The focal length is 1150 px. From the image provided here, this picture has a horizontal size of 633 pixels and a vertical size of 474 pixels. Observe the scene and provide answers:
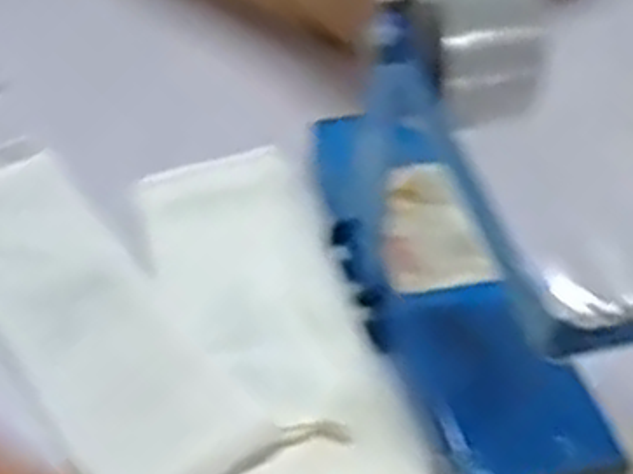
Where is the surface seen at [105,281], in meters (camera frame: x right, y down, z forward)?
(-0.120, 0.025, 0.658)

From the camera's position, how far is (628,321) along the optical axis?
1.357ft

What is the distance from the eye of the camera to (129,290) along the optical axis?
2.140ft

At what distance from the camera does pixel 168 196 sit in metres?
0.698

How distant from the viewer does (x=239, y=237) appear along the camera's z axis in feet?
2.188

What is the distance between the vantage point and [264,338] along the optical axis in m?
0.621

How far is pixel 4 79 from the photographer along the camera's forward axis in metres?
0.807

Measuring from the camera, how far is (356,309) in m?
0.649

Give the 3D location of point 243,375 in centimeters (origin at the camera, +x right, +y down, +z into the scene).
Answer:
(-3.8, 7.2, 60.7)

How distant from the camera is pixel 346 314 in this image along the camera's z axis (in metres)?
0.642

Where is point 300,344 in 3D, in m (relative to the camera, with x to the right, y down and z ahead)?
(-0.008, 0.057, 0.616)

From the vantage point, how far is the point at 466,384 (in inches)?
23.19
